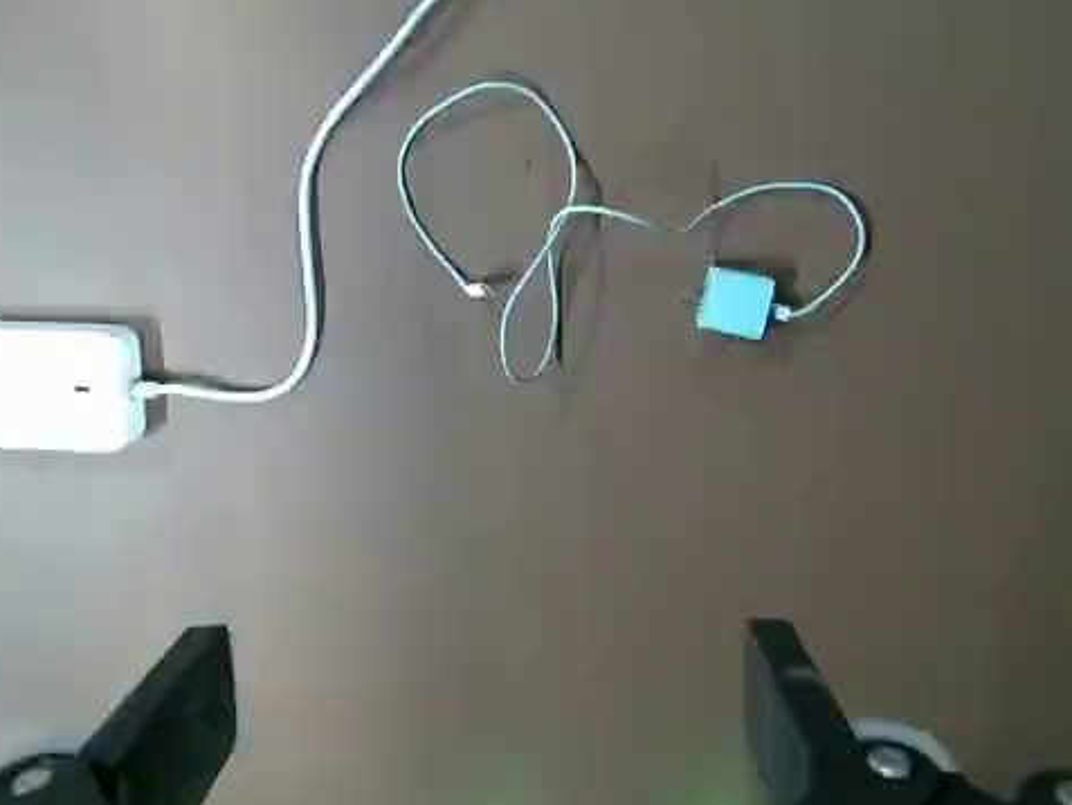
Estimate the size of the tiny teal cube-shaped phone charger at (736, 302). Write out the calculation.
Physical size ≈ 4.8 cm
Opposite edges: (702, 295), (772, 311)
Size in the image = √((772 - 702)² + (311 - 295)²) = 72 px
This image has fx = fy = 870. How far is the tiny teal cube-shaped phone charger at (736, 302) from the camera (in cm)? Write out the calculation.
Depth = focal length · physical size / size in the image = 870 · 4.8 / 72 = 58.0 cm
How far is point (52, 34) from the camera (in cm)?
58.3
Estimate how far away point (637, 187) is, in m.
0.59
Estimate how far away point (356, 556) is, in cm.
65.3
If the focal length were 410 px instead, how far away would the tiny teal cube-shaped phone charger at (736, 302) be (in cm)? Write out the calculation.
Depth = focal length · physical size / size in the image = 410 · 4.8 / 72 = 27.3 cm
